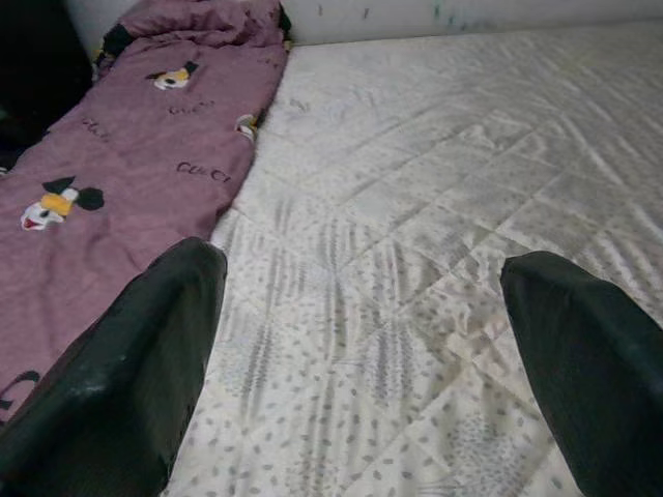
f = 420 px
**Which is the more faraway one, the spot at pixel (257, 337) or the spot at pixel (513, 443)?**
the spot at pixel (257, 337)

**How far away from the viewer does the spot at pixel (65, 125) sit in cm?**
81.8 cm

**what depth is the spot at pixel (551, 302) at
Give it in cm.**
8.1 cm

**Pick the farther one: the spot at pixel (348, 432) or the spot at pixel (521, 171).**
the spot at pixel (521, 171)

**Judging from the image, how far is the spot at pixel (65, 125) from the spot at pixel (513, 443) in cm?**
90.6 cm

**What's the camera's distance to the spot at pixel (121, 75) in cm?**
98.6 cm

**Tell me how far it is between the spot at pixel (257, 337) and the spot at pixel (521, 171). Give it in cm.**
45.6 cm

